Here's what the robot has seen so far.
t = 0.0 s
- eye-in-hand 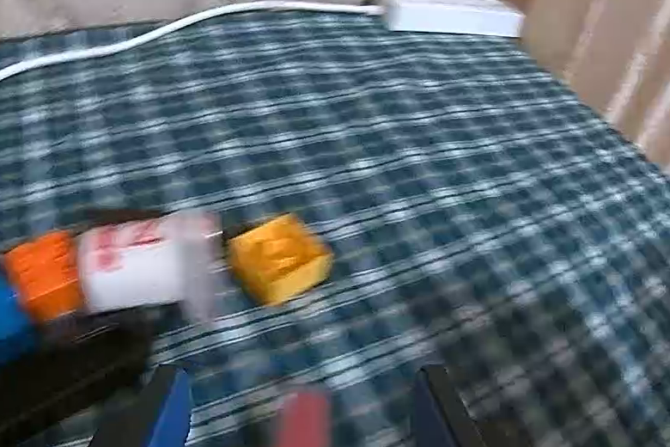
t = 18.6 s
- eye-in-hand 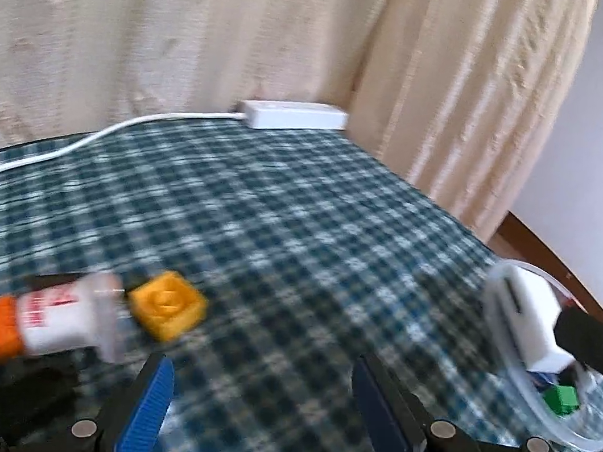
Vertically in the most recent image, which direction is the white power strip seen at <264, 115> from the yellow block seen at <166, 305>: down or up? Up.
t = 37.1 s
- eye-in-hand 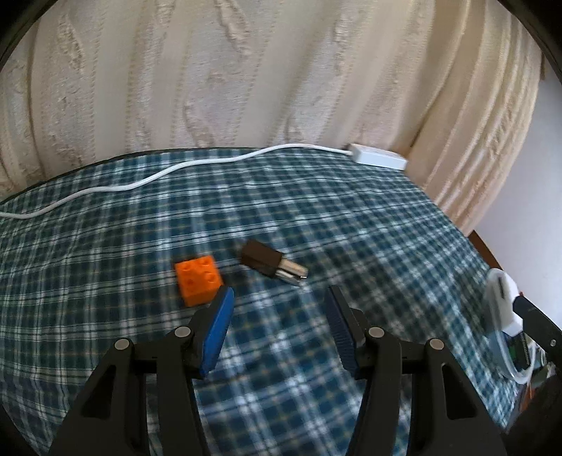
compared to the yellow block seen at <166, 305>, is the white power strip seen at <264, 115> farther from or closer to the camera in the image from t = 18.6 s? Farther.
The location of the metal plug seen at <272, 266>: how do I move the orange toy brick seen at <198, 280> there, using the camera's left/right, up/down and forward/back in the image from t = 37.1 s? Right: 0.054 meters / up: 0.008 meters / forward: 0.027 meters.
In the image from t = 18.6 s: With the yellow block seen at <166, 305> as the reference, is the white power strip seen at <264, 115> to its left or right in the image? Right.
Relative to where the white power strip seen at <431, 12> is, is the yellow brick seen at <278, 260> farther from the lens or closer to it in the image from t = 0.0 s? Closer.
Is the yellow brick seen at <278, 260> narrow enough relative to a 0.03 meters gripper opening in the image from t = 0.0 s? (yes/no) No.
